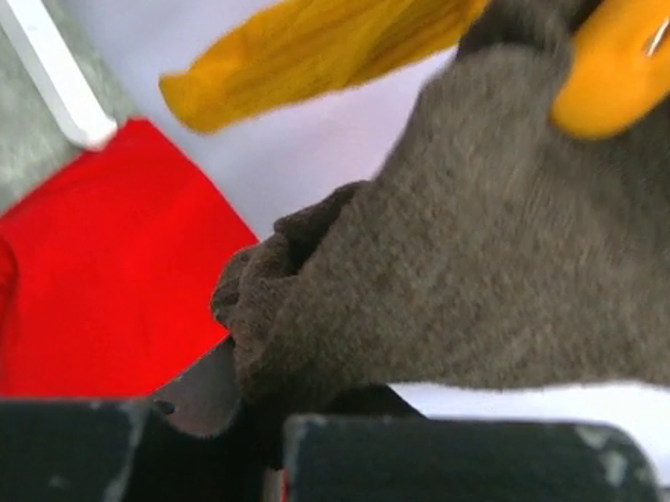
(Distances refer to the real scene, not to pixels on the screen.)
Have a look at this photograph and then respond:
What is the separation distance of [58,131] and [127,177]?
0.081 meters

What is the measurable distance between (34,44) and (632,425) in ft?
2.076

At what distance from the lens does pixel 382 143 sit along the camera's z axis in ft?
1.608

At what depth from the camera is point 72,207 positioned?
356 mm

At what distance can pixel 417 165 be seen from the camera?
8.7cm

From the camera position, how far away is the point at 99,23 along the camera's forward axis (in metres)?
0.496

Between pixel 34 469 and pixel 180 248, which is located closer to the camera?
pixel 34 469

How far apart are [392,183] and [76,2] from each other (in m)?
0.510

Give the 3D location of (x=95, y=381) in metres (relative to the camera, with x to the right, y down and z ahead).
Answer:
(-0.143, 0.078, 0.354)

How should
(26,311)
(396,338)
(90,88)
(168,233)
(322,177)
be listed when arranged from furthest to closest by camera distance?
1. (322,177)
2. (90,88)
3. (168,233)
4. (26,311)
5. (396,338)

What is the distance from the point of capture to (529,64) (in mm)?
95

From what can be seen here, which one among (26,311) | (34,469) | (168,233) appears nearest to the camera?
(34,469)

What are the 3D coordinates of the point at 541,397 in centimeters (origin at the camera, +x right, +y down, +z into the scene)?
(20.7, 14.7, 60.6)

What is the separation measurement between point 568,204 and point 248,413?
0.199ft

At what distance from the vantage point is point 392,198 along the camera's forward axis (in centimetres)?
8.6

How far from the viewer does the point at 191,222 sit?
437mm

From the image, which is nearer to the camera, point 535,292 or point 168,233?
point 535,292

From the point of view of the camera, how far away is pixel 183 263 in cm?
42.3

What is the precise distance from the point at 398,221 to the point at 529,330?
28mm

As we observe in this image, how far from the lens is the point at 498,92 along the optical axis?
0.092 meters

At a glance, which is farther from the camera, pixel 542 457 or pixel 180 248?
pixel 180 248

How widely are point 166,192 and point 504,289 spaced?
367 mm

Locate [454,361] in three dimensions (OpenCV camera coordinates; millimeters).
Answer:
(18, 17, 91)
